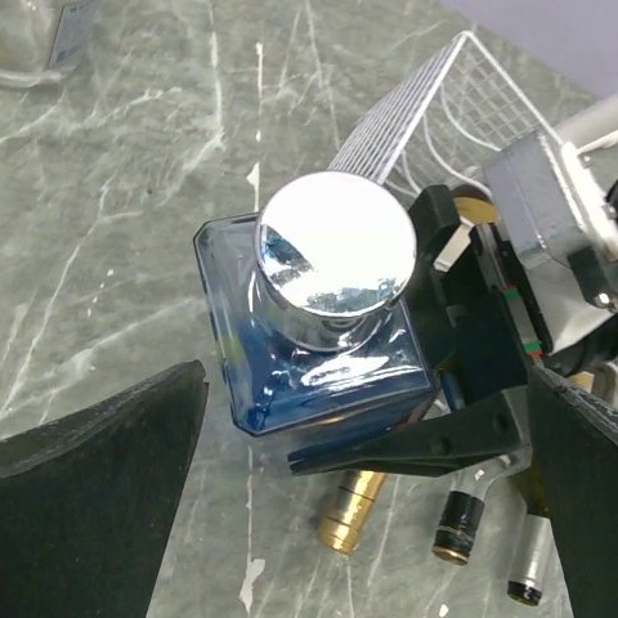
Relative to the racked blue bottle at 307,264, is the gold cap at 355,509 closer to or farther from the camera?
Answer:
farther
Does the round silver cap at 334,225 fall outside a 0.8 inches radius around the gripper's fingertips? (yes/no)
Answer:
yes
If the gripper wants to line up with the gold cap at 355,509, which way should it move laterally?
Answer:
left
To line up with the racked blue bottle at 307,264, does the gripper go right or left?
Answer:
left
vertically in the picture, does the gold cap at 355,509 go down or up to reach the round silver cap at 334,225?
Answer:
up
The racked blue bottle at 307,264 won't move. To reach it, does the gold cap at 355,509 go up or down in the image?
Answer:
up
